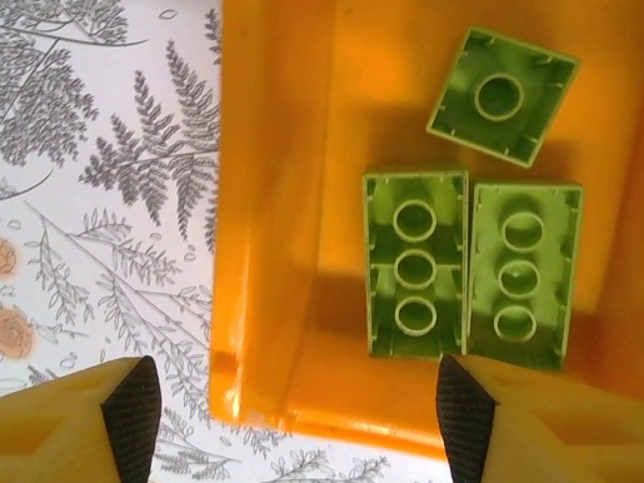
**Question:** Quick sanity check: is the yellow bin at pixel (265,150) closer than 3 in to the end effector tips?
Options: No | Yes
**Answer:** Yes

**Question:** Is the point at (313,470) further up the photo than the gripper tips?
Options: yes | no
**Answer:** no

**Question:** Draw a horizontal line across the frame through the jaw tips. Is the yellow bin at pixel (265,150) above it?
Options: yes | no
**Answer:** yes

